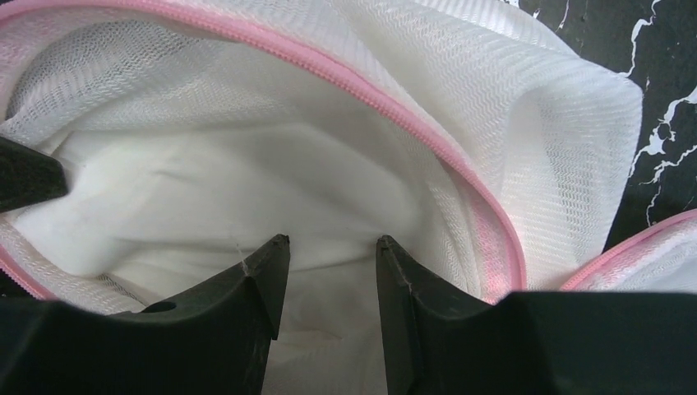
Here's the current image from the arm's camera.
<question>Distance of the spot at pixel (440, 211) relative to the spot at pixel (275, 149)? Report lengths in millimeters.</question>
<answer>Roughly 66 mm</answer>
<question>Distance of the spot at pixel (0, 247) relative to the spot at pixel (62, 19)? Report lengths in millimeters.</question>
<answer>Roughly 66 mm</answer>
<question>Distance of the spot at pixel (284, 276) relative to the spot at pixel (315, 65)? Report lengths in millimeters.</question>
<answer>Roughly 74 mm</answer>
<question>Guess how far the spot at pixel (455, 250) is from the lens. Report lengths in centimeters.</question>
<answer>Roughly 13 cm</answer>
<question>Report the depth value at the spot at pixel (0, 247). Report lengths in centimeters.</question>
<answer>Roughly 10 cm</answer>
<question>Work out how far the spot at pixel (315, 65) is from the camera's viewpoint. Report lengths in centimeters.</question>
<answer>Roughly 11 cm</answer>
